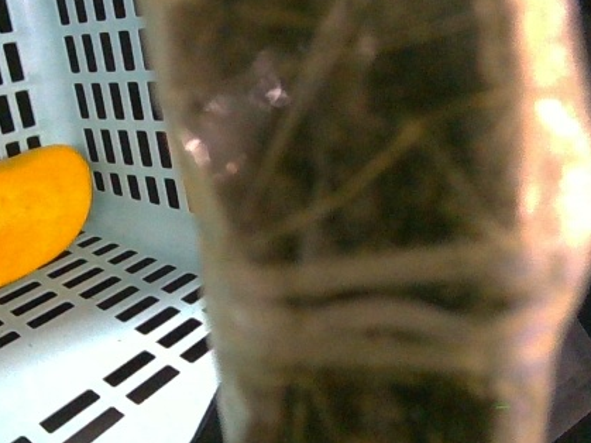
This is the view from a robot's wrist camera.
How far off is point (95, 257) from whoever took this picture? (Unit: mm) A rough figure will do.
About 300 mm.
Camera-to-point (167, 184) range? (Unit: mm) A rough figure will do.
About 287 mm.
In three-dimensional space, how far apart are point (167, 418) and point (167, 184)? (Unit: mm) A rough figure will do.
About 121 mm.
Is point (0, 263) farther from the camera than point (0, 378), or is it the other way around?
Point (0, 263).
point (167, 418) vs point (62, 208), which is further away
Point (62, 208).
